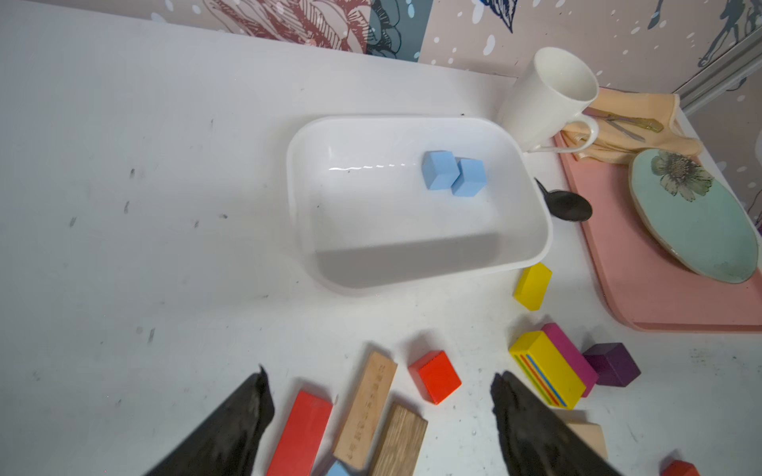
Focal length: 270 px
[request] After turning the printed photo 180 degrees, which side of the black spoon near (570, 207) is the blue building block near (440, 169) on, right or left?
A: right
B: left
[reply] A: right
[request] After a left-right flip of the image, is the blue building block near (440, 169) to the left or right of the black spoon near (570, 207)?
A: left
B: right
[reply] B: right
